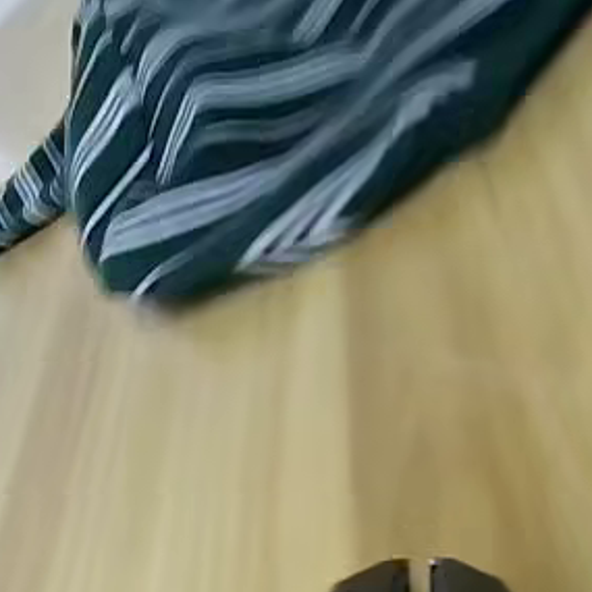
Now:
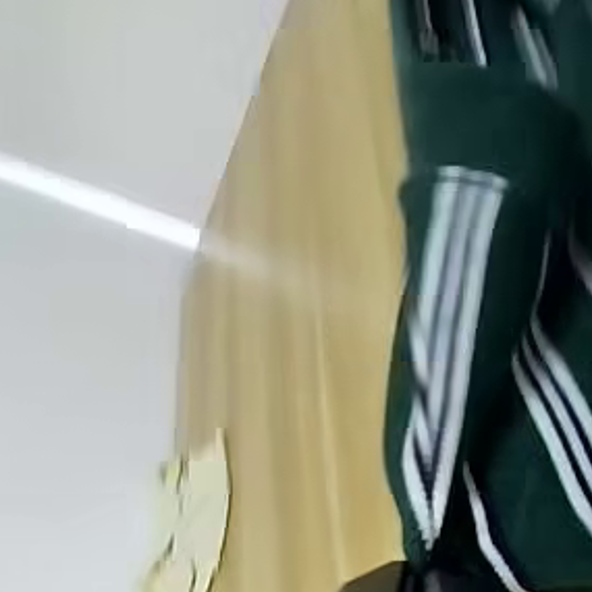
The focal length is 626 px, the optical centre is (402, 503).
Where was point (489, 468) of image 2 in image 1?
moved
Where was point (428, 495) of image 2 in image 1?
moved
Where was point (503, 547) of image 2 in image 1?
moved
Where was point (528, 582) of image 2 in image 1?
on the gripper
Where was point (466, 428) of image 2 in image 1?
moved
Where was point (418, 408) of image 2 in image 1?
moved
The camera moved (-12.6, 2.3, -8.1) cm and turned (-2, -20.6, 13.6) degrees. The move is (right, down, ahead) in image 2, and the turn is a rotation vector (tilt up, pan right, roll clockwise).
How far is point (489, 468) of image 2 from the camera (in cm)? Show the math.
In image 1: it moved, so can't triangulate
Depth by eye ≈ 10.0 cm
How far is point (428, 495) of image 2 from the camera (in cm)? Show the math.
In image 1: it moved, so can't triangulate
Depth by eye ≈ 9.5 cm
